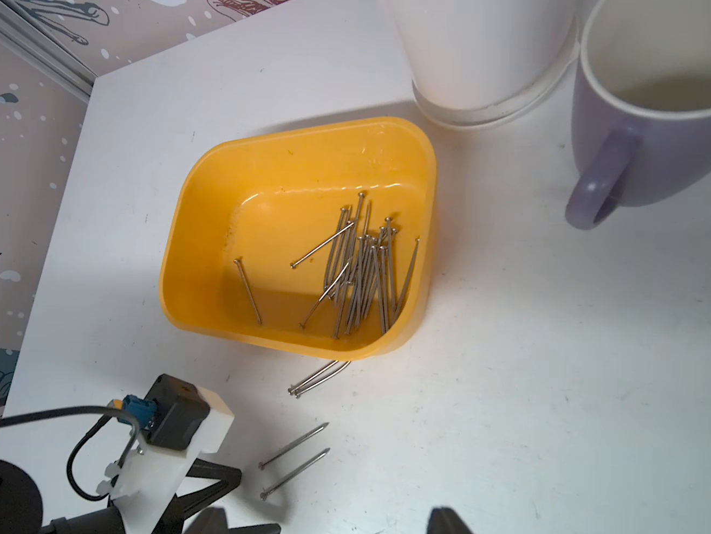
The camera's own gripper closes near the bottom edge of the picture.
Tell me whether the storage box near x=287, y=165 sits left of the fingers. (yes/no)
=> yes
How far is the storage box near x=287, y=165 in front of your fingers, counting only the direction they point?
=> about 0.293 m
